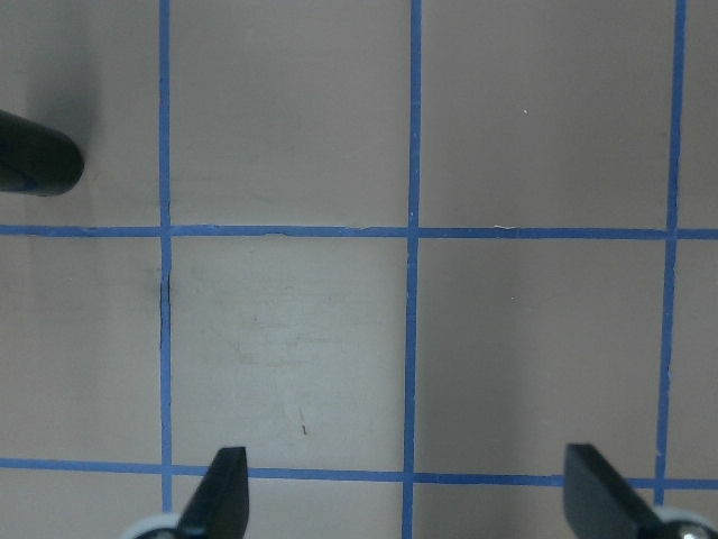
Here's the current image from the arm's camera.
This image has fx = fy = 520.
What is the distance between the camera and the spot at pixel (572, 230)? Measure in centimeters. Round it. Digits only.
49

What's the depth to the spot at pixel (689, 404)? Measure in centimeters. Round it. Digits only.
49

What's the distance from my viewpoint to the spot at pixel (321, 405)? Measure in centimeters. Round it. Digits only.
51

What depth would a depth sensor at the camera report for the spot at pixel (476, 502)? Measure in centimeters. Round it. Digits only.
51

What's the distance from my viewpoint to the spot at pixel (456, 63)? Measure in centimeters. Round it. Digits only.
49

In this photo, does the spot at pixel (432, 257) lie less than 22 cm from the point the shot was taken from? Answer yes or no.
no

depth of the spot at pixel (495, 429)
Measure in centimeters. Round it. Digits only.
50

